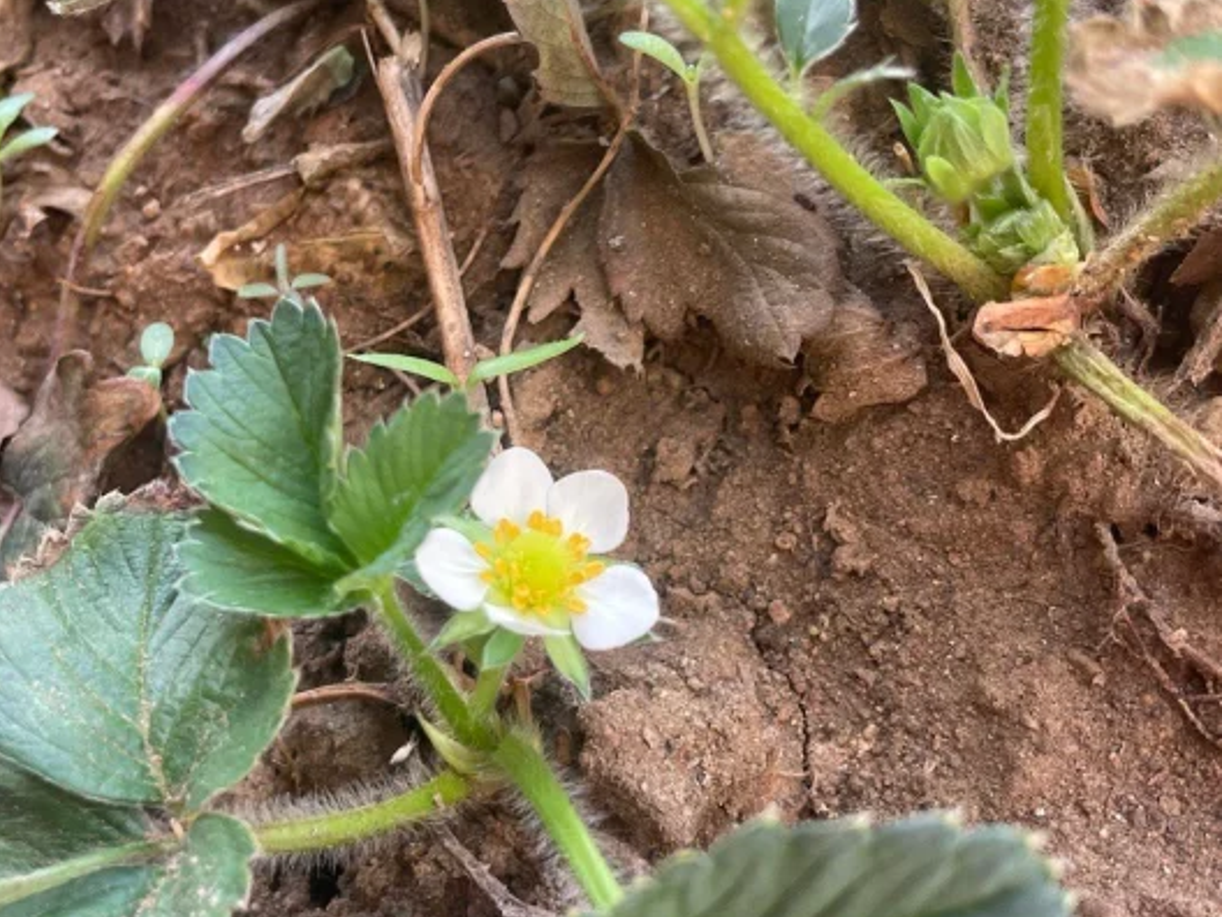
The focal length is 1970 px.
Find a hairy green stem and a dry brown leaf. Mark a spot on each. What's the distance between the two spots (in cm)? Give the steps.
Hairy green stem: at (820, 140), depth ≈ 20.4 cm
Dry brown leaf: at (716, 255), depth ≈ 23.4 cm
Offset across the image ≈ 1.2 cm
Depth offset = 23.4 - 20.4 = 3.0 cm
Total distance = sqrt(offset across the image^2 + depth offset^2) = sqrt(1.2^2 + 3.0^2) = 3.2 cm
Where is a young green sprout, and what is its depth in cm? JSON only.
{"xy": [477, 369], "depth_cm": 22.2}
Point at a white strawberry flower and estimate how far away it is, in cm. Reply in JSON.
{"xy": [542, 556], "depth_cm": 20.1}
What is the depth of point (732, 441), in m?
0.234
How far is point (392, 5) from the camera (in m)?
0.255
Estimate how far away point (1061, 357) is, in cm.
21.5
